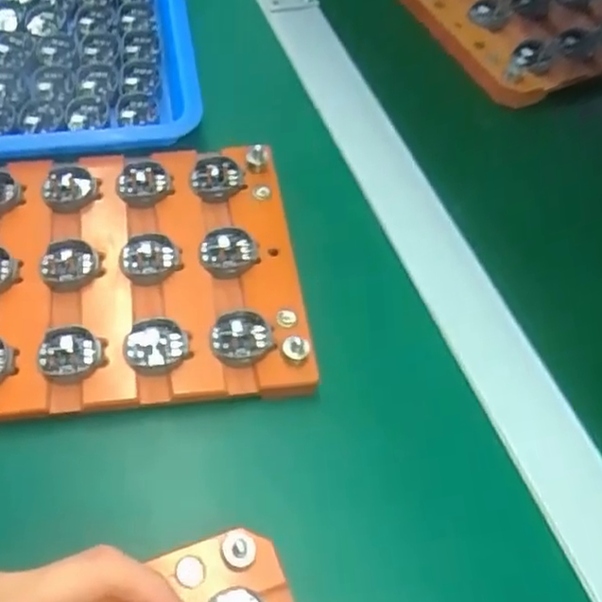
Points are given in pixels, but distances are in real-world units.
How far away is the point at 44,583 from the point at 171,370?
0.117 metres

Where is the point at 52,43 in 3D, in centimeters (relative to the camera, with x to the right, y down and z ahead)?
(-15.8, -16.4, 41.9)

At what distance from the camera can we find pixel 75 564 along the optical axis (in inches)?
8.72

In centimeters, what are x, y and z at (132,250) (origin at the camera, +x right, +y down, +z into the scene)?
(-8.5, -2.6, 34.2)

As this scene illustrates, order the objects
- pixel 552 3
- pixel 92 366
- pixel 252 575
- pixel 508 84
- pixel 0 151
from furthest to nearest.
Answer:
pixel 552 3 > pixel 508 84 > pixel 0 151 > pixel 92 366 > pixel 252 575

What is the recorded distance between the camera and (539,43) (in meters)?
0.477

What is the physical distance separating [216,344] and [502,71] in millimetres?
295

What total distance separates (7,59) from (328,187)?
0.216 m

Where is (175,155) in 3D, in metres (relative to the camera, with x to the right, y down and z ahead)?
(-0.071, -0.082, 0.381)

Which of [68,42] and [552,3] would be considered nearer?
[68,42]

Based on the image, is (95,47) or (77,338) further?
(95,47)

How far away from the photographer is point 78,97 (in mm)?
401

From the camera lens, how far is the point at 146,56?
429 millimetres

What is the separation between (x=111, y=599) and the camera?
0.224m

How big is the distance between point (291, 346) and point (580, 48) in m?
0.339

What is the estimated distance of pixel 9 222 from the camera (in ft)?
1.142

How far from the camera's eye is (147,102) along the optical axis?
406 millimetres

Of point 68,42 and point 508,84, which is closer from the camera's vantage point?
point 68,42

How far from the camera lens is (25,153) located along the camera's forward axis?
0.364 meters

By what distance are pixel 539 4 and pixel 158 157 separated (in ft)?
1.034

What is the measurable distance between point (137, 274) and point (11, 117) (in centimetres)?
13.6

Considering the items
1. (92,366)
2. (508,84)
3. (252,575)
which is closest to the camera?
(252,575)

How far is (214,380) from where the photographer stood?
0.319m
